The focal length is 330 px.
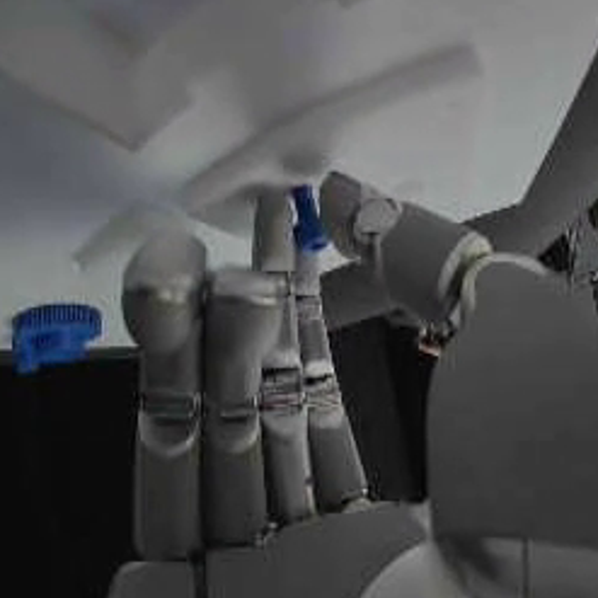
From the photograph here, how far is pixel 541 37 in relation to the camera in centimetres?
6.9

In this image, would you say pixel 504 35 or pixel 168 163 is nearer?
pixel 504 35

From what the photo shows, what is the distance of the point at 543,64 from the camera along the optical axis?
8.0 cm

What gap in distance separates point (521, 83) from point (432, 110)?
1.43 inches

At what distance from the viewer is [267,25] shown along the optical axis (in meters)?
0.066

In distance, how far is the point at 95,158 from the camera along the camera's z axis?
8.9 cm

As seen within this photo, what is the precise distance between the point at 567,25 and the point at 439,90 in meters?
0.046

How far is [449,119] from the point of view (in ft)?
0.339

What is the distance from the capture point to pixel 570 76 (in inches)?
3.28

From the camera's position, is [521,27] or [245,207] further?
[245,207]

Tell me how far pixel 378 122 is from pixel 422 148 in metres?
0.031

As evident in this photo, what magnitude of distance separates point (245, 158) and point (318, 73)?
1.41 inches

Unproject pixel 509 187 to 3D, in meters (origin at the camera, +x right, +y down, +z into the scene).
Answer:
(0.132, -0.060, 0.175)

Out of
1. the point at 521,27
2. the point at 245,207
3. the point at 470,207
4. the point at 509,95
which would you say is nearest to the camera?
the point at 521,27

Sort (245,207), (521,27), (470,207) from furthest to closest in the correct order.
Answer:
(470,207), (245,207), (521,27)

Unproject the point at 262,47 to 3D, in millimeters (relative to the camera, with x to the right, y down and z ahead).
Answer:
(-11, -49, 72)

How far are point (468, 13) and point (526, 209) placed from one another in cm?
22.8

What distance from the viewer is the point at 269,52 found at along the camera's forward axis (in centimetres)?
7.3

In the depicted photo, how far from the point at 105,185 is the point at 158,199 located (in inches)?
0.86

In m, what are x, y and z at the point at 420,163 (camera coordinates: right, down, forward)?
(0.051, -0.048, 0.129)

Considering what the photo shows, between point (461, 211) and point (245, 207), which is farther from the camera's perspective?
point (461, 211)

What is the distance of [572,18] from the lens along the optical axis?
61mm

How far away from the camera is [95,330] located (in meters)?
0.206
